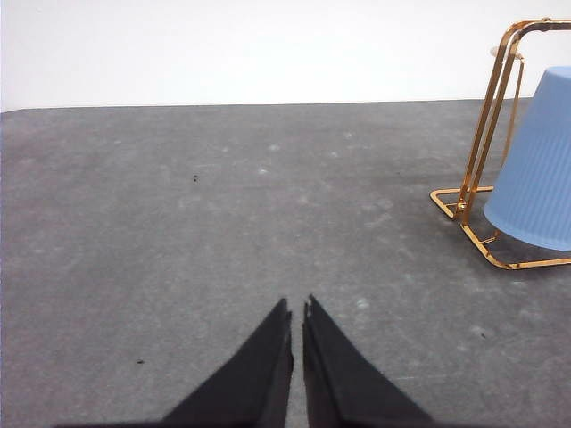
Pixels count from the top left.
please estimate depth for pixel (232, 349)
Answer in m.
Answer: 0.256 meters
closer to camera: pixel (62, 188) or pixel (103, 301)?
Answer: pixel (103, 301)
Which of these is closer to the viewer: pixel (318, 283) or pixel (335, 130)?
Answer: pixel (318, 283)
